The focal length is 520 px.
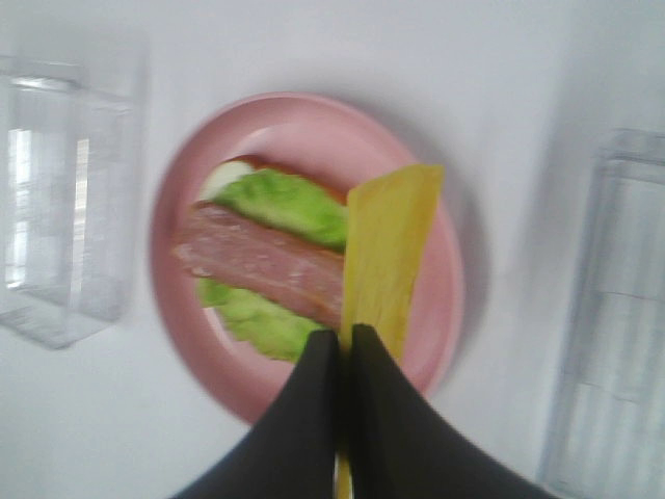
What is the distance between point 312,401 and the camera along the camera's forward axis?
85mm

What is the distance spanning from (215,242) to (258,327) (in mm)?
59

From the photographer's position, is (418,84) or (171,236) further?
(171,236)

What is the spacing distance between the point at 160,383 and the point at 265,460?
0.348m

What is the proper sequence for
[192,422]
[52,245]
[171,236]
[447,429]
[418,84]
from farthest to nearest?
[52,245], [192,422], [171,236], [418,84], [447,429]

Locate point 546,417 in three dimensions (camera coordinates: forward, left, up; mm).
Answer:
(283, -115, -101)

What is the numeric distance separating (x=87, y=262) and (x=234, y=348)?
147 millimetres

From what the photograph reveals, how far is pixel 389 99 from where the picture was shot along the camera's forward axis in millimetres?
306

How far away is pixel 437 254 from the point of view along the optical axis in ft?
0.938

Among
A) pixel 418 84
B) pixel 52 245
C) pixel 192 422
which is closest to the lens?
pixel 418 84

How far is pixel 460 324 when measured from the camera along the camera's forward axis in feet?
0.886

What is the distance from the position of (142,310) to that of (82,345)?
72mm

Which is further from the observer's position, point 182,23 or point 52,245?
point 52,245

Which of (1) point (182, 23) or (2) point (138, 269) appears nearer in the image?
(1) point (182, 23)

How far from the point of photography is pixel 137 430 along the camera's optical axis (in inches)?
15.71

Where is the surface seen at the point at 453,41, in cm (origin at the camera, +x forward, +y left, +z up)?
(29.0, -6.7, 10.5)

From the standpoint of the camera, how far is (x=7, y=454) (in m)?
0.464

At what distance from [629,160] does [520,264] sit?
74mm

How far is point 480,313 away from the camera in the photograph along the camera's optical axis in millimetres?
294

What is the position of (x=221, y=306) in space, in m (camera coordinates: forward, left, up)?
(0.327, 0.070, -0.048)

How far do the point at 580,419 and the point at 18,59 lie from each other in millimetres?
466

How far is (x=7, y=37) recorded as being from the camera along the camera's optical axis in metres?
0.416

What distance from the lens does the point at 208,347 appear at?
13.76 inches
